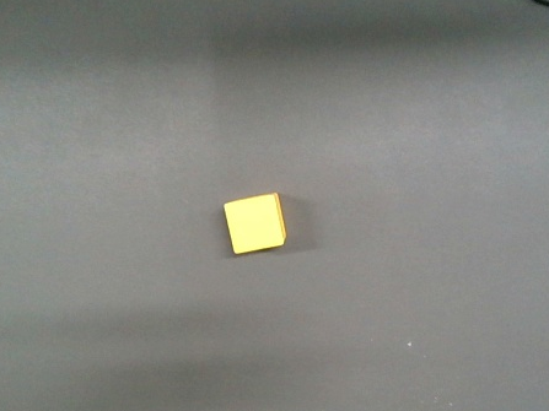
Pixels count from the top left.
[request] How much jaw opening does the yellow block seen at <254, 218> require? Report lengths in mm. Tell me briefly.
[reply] I'd say 52 mm.
